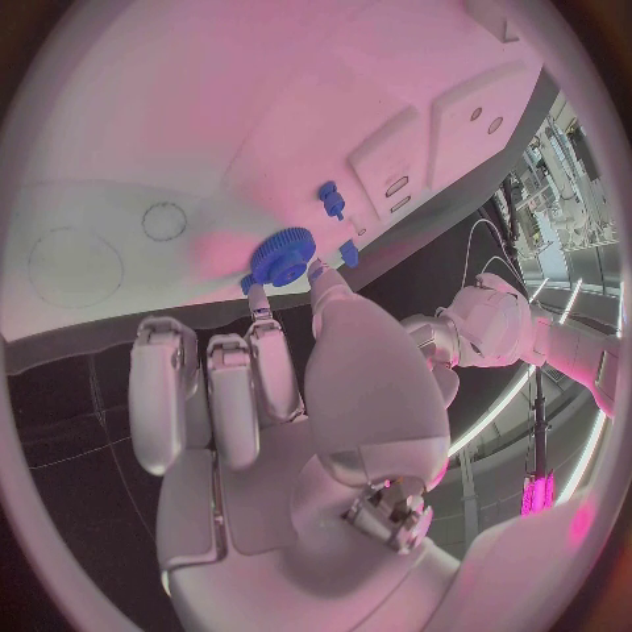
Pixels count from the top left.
From where the picture was taken, the gear near (279, 254) is about 5 in away.
Measured from the camera, the surface at (295, 188) sits behind the surface at (211, 154) by 2 in.
The gear near (279, 254) and the surface at (211, 154) are 4 in apart.
The surface at (181, 207) sits 3 in from the camera.
The camera sees the surface at (360, 136) at a depth of 3 in.
In camera coordinates, the surface at (289, 142) has a depth of 3 in.
